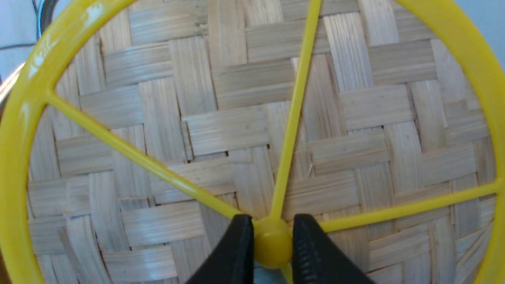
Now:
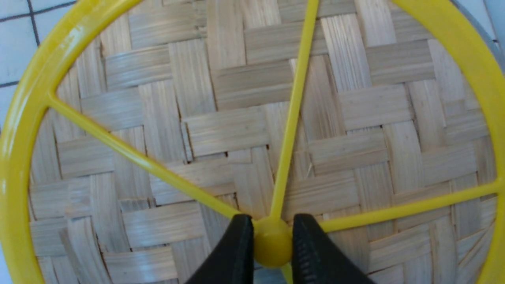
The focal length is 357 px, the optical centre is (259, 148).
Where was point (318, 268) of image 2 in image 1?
on the gripper
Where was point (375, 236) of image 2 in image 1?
moved
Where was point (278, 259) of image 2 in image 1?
moved
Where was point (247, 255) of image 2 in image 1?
on the gripper
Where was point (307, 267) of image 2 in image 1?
on the gripper
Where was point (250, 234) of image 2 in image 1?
on the gripper
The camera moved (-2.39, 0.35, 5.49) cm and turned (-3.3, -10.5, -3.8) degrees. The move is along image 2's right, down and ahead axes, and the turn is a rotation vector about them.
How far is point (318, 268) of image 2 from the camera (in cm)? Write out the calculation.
Same point in image 1: it moves with the camera, so can't triangulate
Estimated depth ≈ 8.2 cm
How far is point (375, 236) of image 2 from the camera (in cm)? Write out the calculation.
Same point in image 1: it moved, so can't triangulate
Estimated depth ≈ 12.0 cm
